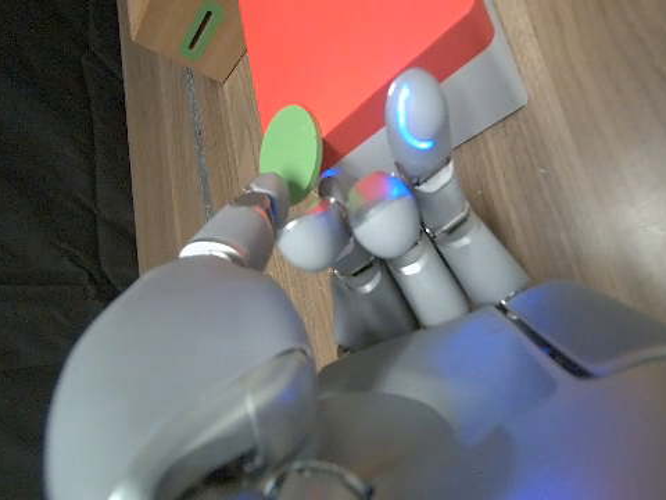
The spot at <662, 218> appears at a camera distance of 11.5cm.
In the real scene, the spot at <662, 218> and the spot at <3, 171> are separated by 74.0cm, point to point.
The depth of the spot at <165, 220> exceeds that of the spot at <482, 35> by 38.5cm.
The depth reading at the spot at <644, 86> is 12.1cm.
